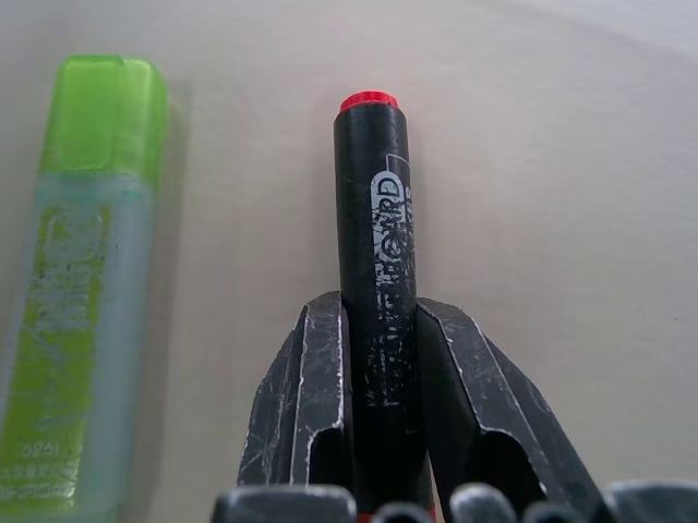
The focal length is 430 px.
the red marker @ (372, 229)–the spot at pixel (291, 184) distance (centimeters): 3.6
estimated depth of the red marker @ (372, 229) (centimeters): 9.1
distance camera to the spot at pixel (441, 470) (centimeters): 7.2
